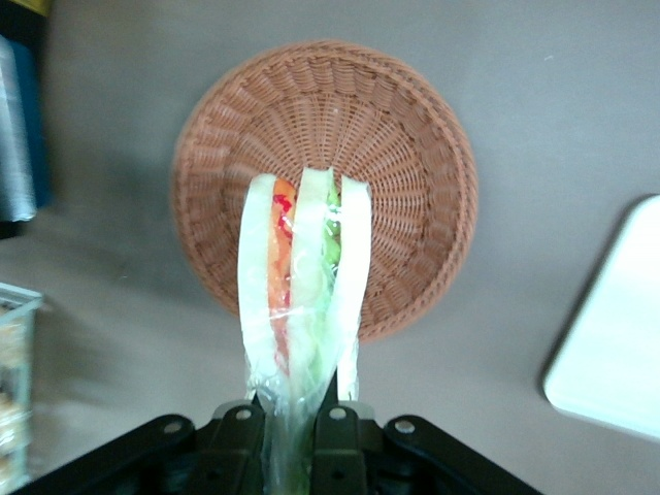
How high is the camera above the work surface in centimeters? 43.1 cm
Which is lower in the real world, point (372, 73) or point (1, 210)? Point (372, 73)
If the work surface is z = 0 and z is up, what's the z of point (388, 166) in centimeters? 1.6 cm
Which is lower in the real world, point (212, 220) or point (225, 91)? Point (212, 220)
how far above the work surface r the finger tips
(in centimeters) 29.0 cm
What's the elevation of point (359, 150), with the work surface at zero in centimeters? 1.7 cm
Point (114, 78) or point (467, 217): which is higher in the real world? Point (467, 217)
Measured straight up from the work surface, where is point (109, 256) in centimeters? 0.0 cm
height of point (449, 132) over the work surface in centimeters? 6.0 cm
